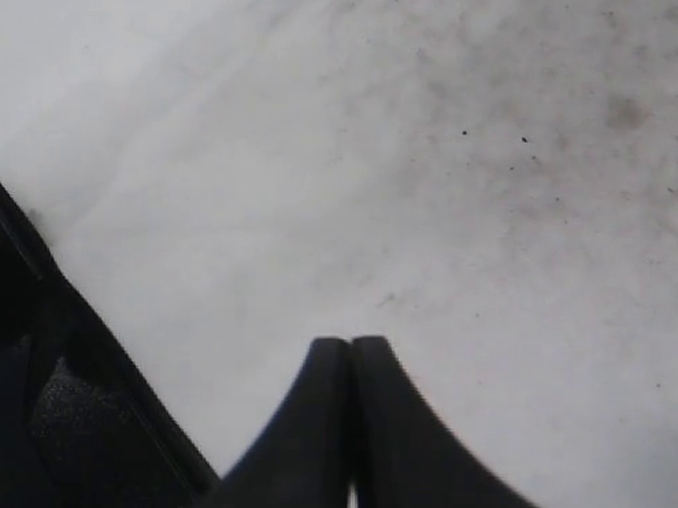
Query: Need depth of the spot at pixel (518, 52) from the camera. A rough figure will do. Use a full sentence.
Result: In this image, the depth of the spot at pixel (518, 52) is roughly 0.31 m.
Query: Find the distance between the spot at pixel (469, 377) and the camera. A rough figure will do. Use a full sentence.
Result: The camera depth at the spot at pixel (469, 377) is 0.29 m.
Query: I want to know how far the spot at pixel (37, 293) is from the spot at pixel (491, 247). A rough figure will do. Use a full sentence.
Result: The direct distance between the spot at pixel (37, 293) and the spot at pixel (491, 247) works out to 0.28 m.
